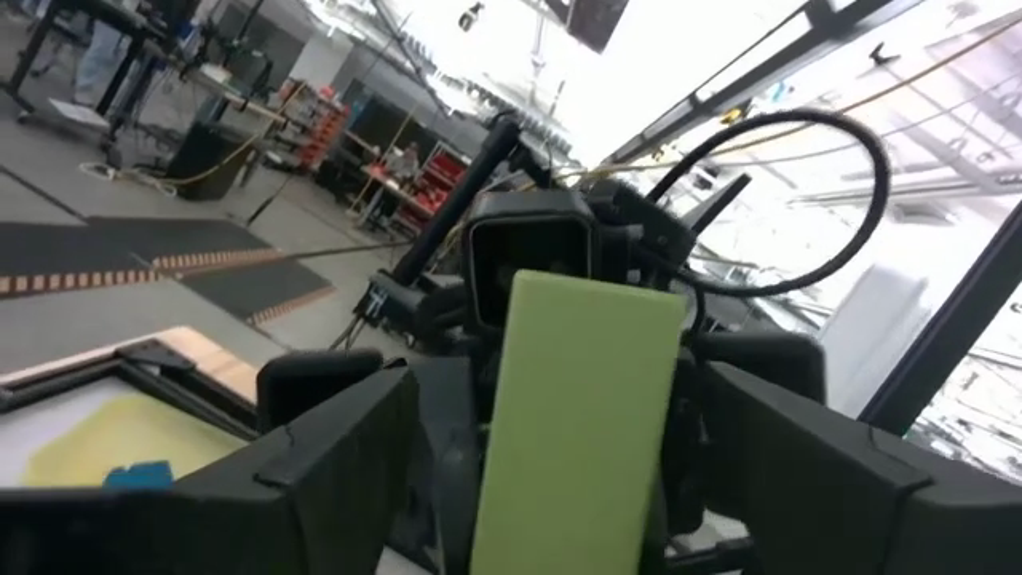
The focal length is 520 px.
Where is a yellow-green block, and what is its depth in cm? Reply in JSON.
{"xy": [594, 333], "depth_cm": 8.6}
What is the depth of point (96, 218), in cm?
262.8
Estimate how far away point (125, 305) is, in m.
2.150
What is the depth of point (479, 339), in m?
0.191
